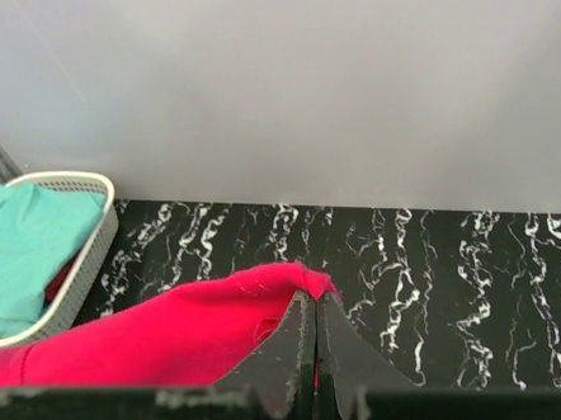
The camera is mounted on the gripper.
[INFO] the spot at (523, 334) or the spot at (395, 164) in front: spot at (523, 334)
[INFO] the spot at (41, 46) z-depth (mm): 772
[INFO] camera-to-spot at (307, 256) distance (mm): 848
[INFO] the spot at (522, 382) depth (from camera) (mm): 643
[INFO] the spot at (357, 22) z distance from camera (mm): 649
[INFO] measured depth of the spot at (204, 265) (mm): 871
